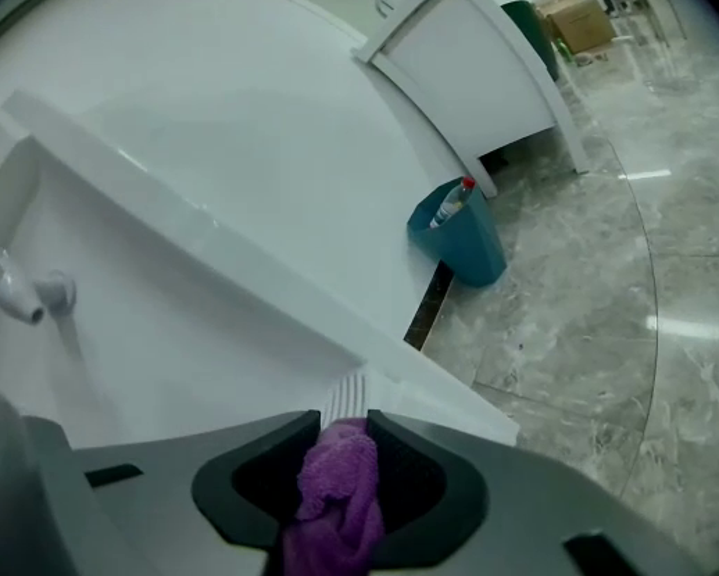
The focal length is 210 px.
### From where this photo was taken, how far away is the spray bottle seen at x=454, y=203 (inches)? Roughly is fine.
Approximately 22 in.

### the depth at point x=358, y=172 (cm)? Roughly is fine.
Approximately 58 cm.

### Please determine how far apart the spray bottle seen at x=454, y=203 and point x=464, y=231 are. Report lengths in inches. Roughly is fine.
Approximately 4 in.

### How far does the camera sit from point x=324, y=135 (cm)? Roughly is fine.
Approximately 53 cm.

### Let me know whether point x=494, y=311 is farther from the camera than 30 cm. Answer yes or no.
Yes.

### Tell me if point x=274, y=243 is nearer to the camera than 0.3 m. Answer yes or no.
No.

